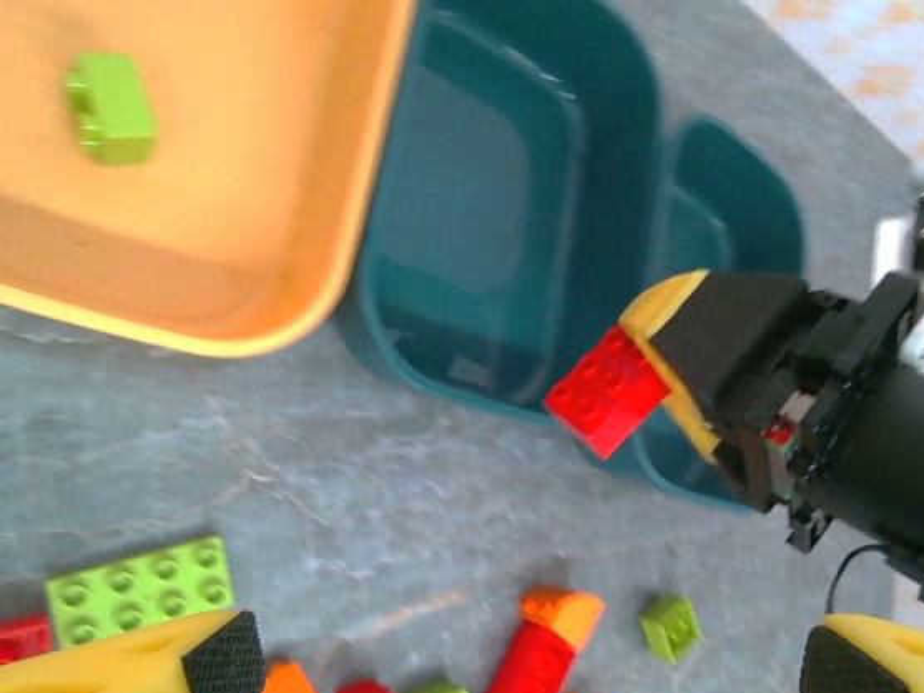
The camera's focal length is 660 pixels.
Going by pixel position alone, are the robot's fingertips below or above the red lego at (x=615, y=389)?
below
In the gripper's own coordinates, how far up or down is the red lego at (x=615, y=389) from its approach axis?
down 4 cm
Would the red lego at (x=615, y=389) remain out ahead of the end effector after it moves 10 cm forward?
yes
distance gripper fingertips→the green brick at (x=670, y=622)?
roughly 38 cm
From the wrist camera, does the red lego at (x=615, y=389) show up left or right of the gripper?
right
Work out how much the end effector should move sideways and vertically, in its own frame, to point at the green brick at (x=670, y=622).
right 9 cm / down 26 cm
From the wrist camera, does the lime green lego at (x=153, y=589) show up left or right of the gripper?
left
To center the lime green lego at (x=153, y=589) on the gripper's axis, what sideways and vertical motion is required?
left 16 cm / down 12 cm
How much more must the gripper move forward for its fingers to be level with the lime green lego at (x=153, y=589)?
roughly 14 cm
